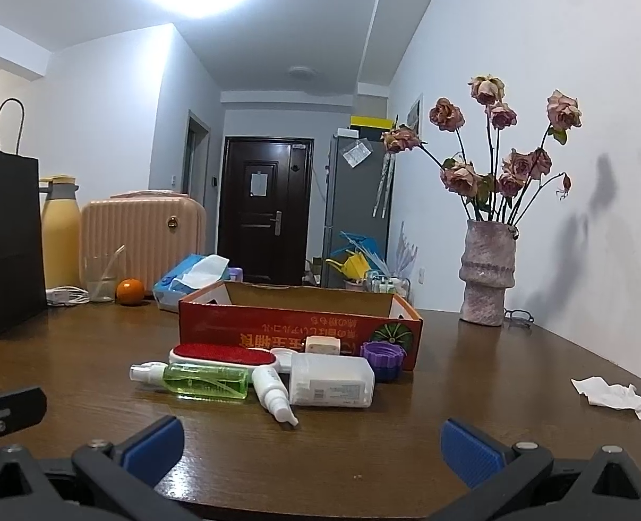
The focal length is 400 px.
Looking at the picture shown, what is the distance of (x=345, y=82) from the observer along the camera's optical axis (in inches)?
167.88

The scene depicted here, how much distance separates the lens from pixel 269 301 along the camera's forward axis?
0.72 m

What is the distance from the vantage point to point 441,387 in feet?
1.47

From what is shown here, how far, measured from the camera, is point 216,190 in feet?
16.06

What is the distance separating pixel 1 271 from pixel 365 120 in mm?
3396

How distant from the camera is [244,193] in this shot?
5074 millimetres

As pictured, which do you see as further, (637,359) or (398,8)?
(398,8)

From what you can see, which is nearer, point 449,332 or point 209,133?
point 449,332

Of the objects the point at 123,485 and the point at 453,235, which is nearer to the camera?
the point at 123,485

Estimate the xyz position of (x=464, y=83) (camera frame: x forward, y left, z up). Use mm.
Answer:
(1635, -659, 849)

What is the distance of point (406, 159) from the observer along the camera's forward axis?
292.7 centimetres

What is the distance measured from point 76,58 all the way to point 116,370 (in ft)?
12.19

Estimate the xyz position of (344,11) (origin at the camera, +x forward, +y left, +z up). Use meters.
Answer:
(2.685, -0.195, 1.999)

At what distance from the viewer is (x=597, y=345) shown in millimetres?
665

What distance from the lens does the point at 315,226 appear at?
511.0 centimetres

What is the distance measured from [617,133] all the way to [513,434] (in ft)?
2.26

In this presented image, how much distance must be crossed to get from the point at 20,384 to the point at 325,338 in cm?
38.1

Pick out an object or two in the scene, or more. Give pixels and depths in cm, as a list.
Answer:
- vase (488,279): 83.2 cm
- crumpled tissue (618,398): 40.0 cm
